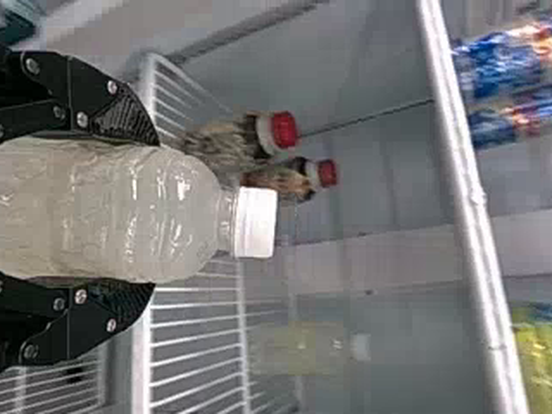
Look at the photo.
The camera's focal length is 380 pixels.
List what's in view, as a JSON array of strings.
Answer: ["black gripper fingers", "pale bottle with white cap", "two dark bottles with red caps", "yellowish bottle with light cap", "white wire rack", "metal edge or rail", "blue shiny packages"]
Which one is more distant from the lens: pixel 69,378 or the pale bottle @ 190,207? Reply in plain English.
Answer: My answer is pixel 69,378.
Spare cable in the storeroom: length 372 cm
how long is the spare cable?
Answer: 372 cm
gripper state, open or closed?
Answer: Closed around something
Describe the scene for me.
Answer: A black gripper holds a pale bottle with a white cap in front of a white wire rack. Behind it are two dark bottles with red caps and a blurry yellowish bottle. The view looks turned on its side, with a metal edge and colourful packaging on the right.
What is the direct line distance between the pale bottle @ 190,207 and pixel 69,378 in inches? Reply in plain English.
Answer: Roughly 30.2 in in a straight line.
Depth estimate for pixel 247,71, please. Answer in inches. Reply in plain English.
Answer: I'd say 19.0 in.
